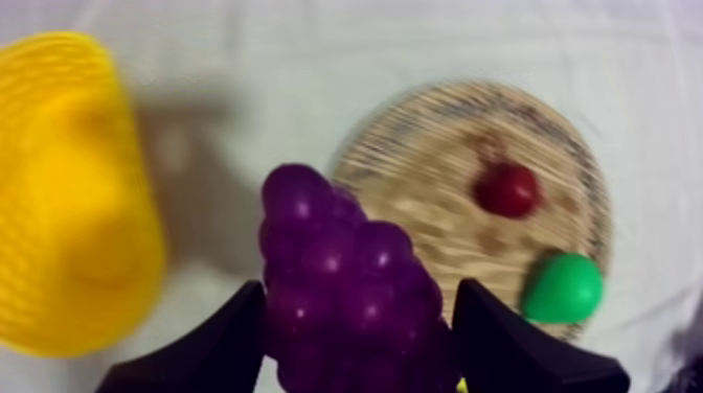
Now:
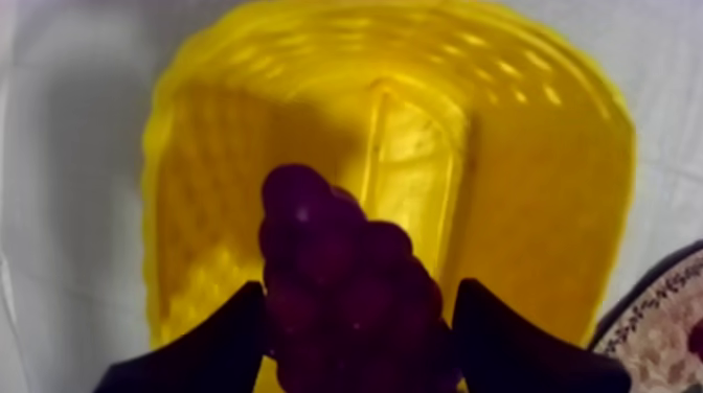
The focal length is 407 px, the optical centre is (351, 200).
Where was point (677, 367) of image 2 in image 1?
[485, 235]
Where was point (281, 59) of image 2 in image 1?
[8, 116]
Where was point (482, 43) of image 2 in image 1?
[59, 58]
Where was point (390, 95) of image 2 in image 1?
[76, 112]
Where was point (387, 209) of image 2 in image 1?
[95, 179]
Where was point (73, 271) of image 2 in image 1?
out of view
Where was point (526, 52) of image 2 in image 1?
[69, 49]
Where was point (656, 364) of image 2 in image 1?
[442, 237]
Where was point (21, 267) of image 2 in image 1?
out of view
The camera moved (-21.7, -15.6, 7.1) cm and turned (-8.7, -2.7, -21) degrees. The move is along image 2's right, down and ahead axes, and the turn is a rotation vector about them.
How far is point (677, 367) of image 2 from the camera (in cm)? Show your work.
In image 1: (485, 235)
Lens distortion: too large to triangulate
Depth ≈ 30.4 cm
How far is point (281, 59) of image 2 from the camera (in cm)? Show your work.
In image 1: (8, 116)
Lens distortion: too large to triangulate
Depth ≈ 19.0 cm
